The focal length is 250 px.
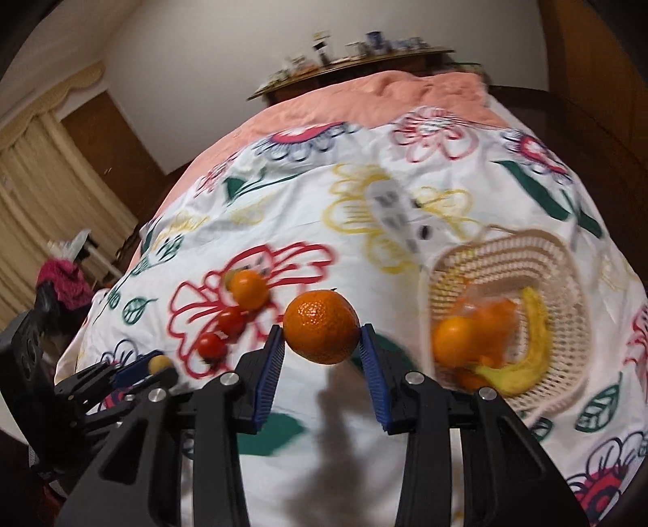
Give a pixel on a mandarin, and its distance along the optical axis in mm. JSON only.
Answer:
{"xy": [320, 326], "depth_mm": 114}

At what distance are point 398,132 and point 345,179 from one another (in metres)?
0.23

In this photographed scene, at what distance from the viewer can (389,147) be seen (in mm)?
419

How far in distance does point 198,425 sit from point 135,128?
452.3 cm

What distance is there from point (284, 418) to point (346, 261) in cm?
13.7

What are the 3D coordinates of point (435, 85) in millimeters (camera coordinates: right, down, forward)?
(451, -724, 721)

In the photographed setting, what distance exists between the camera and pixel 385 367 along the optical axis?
0.280 feet

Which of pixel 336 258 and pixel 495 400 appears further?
pixel 336 258

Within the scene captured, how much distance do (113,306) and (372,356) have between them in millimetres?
385

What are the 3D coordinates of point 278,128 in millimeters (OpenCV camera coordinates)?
(-181, -573, 910)

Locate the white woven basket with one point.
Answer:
[567, 284]

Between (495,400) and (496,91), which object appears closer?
(495,400)

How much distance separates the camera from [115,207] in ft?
8.07

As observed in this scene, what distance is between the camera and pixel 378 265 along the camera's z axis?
8.56 inches

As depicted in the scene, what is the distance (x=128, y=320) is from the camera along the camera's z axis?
252 millimetres

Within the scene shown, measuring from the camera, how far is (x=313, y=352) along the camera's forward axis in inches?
4.56

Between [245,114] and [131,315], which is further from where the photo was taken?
[245,114]

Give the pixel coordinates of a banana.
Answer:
(531, 348)

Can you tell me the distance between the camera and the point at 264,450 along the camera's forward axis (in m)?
0.12

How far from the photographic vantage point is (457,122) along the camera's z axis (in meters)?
0.38
